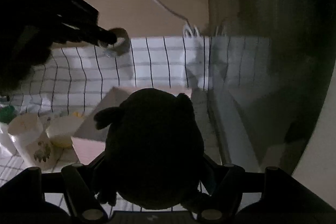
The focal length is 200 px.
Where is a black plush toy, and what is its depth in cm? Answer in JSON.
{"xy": [154, 150], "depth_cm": 9.5}
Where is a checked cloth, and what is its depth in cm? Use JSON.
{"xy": [85, 77], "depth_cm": 52.0}
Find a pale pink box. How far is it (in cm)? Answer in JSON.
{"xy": [93, 144], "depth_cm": 31.5}
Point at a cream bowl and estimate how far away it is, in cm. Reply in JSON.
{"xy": [63, 131], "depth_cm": 41.0}
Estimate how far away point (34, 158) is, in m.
0.324
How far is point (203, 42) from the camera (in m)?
0.397
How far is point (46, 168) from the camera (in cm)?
34.7
